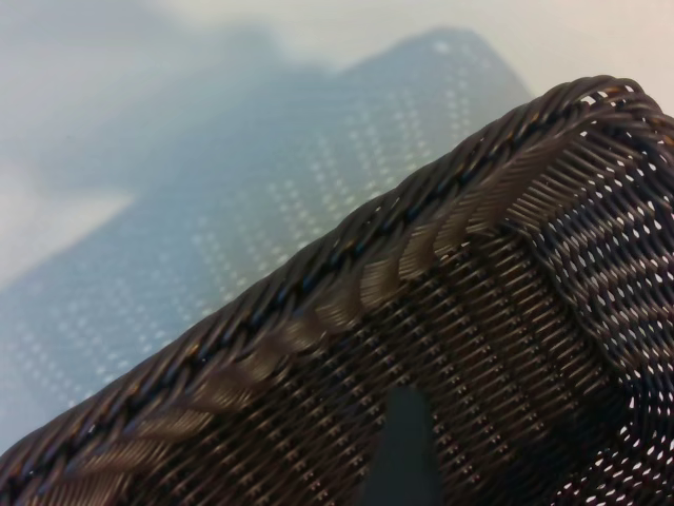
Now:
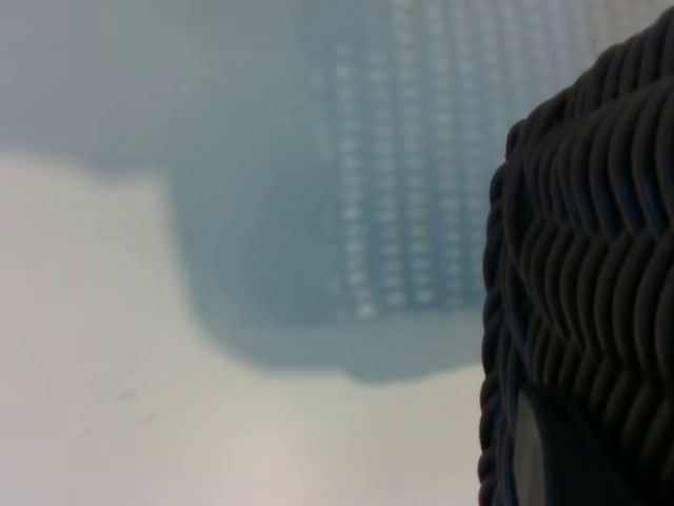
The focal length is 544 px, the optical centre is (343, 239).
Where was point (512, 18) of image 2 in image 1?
[345, 128]
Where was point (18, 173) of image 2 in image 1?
out of view
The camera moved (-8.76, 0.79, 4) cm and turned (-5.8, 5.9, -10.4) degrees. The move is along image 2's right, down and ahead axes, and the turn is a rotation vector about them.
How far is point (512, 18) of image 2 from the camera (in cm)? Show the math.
In image 1: (345, 128)
Lens distortion: small
With the camera's turn undone = (345, 128) rotated by (5.8, -5.9, 10.4) degrees = (314, 66)
Shift in x = 314 - 512 = -198 px
Pixels from centre = 314 - 343 = -29 px
Depth = (focal length * move right - pixels from centre * move ahead) / shift = (544 * (-8.76) - (-29) * 4) / (-198) = (-4765.44 - (-116)) / (-198) = -4649.44 / (-198) = 23.5 cm
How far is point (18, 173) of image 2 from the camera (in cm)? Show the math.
In image 1: out of view, so can't triangulate
Depth by eye ~ 20.8 cm
